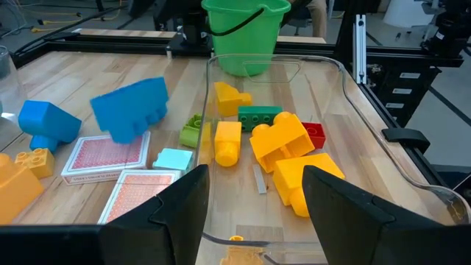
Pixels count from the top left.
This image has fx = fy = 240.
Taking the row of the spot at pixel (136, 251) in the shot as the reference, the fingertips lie above it.
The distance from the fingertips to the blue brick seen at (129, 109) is 9.2 inches.
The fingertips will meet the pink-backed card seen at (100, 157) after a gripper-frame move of 6.9 inches left, 2.6 inches down and 6.3 inches forward.
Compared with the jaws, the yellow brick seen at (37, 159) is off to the left.
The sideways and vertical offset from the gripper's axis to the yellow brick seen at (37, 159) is 9.7 inches left and 2.6 inches down.
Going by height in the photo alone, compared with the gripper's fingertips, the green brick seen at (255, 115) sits higher.
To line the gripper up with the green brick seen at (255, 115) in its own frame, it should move 0.6 inches right and 1.3 inches down.
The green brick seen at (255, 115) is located 8.9 inches from the end effector's fingertips.
